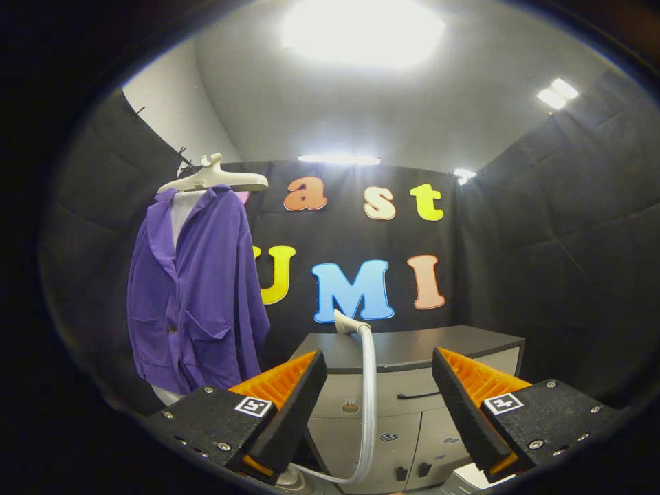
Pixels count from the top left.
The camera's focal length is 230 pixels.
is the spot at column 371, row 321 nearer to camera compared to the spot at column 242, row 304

No.

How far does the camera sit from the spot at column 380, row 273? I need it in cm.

99.8 cm.

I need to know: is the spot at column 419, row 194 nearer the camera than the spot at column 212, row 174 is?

No.

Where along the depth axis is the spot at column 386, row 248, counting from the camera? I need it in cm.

105.1 cm.

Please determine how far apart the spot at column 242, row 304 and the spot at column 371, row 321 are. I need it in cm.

63.9 cm.

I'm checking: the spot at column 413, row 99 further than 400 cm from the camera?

No.

